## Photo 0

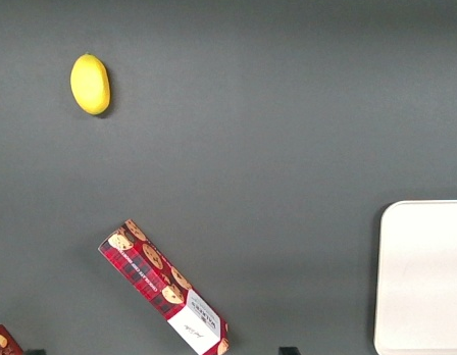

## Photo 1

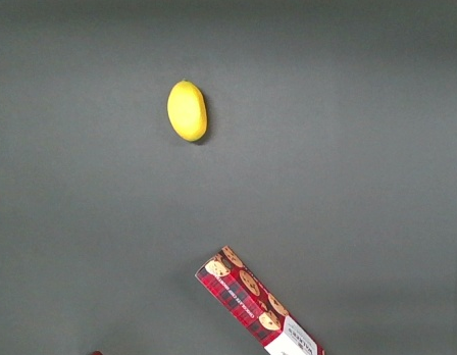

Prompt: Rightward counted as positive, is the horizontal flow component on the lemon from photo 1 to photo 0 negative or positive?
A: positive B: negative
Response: B

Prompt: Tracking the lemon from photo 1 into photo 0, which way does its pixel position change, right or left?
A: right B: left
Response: B

